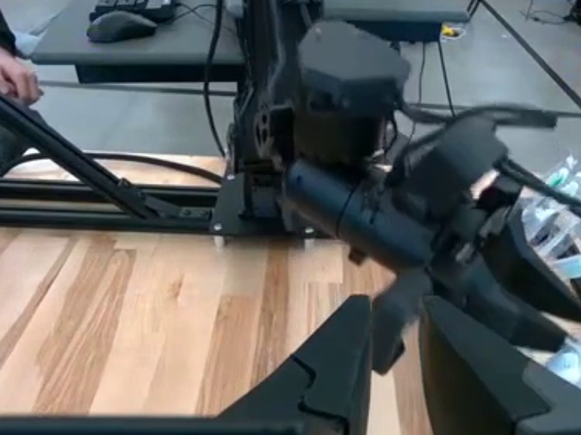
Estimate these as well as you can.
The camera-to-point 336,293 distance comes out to 21.5 inches.
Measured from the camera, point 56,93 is 116.9 inches away.
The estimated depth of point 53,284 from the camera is 22.0 inches.
